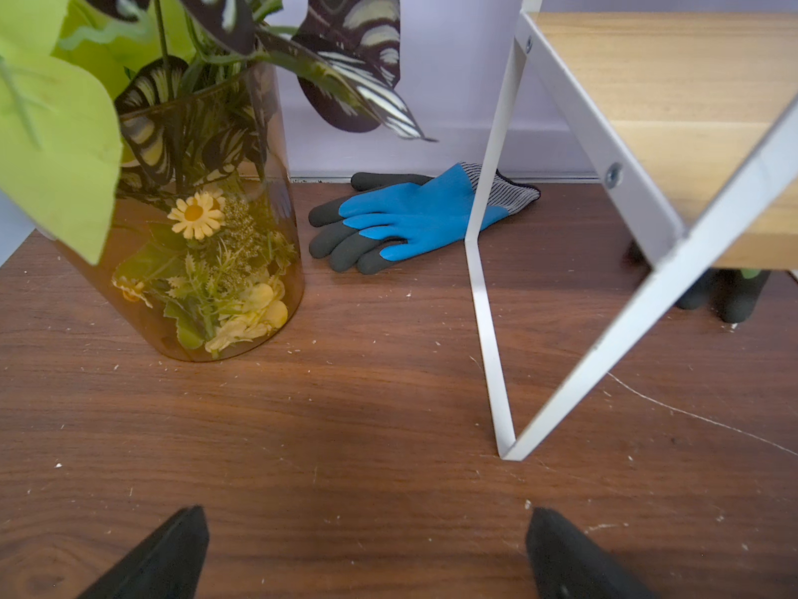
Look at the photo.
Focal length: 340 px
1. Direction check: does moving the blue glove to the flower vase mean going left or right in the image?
left
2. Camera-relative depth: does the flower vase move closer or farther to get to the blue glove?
farther
